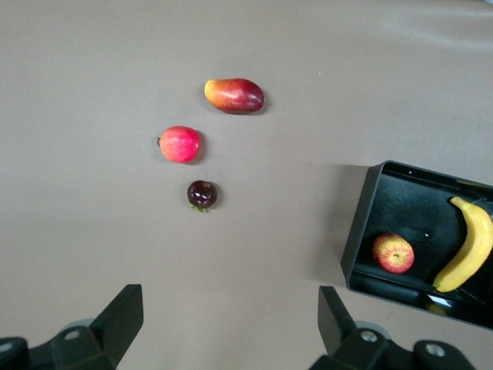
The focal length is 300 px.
Would the small dark round fruit @ (201, 193) remain out ahead of the end effector after it moves 7.2 in forward? (yes/no)
yes
What horizontal-and-vertical displacement aligns the gripper with the small dark round fruit @ (201, 193)? No need to be exact. Reply in plain English.
Slide 3 in left and 1 in up.
